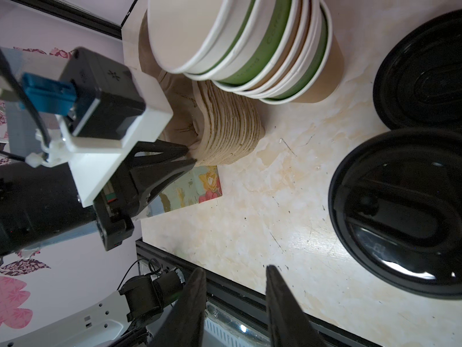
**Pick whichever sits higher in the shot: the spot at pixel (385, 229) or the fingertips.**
the spot at pixel (385, 229)

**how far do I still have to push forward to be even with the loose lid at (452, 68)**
about 11.1 centimetres

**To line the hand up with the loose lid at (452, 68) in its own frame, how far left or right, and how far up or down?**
right by 17.3 centimetres and up by 8.4 centimetres

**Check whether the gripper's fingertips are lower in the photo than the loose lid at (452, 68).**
yes

